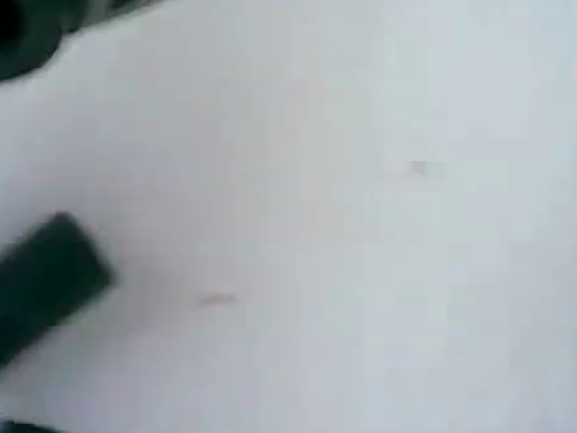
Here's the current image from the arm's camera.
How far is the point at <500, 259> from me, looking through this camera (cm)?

25

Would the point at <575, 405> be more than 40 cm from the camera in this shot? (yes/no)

No

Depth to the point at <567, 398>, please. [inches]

9

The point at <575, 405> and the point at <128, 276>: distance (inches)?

8

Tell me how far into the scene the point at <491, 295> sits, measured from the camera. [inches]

10

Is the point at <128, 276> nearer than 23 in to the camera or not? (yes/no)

Yes

